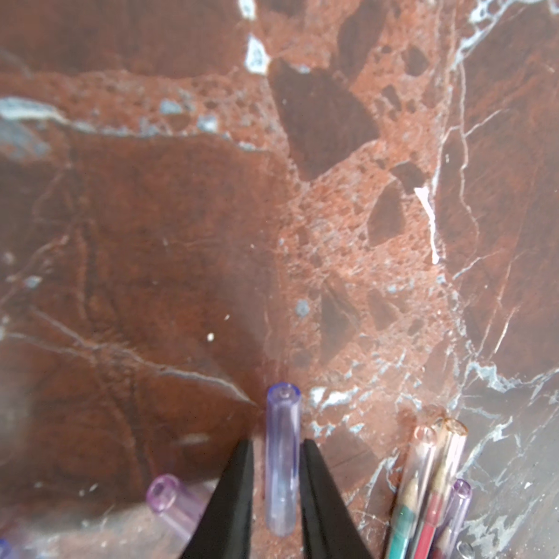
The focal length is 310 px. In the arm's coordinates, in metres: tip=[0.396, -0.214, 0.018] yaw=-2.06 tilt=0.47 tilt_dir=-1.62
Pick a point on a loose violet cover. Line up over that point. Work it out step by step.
Loose violet cover: at (283, 415)
Going straight down, the gripper lands at: (274, 454)
Gap right in the image ~ 0.003 m
Gap up in the image ~ 0.012 m
Image right, in the arm's axes = (cos(yaw), sin(yaw)) = (cos(-2.06), sin(-2.06)) = (-0.470, -0.883)
Image up, in the arm's axes = (-sin(yaw), cos(yaw)) = (0.883, -0.470)
Move = gap right * image right + gap up * image up = 0.003 * (-0.470, -0.883) + 0.012 * (0.883, -0.470) = (0.009, -0.008) m
New position = tip + move = (0.396, -0.214) + (0.009, -0.008) = (0.405, -0.222) m
Distance to move = sqrt(0.009**2 + (-0.008)**2) = 0.012 m
Lined up before the move (within 0.02 m)? 0.012 < 0.02, so yes
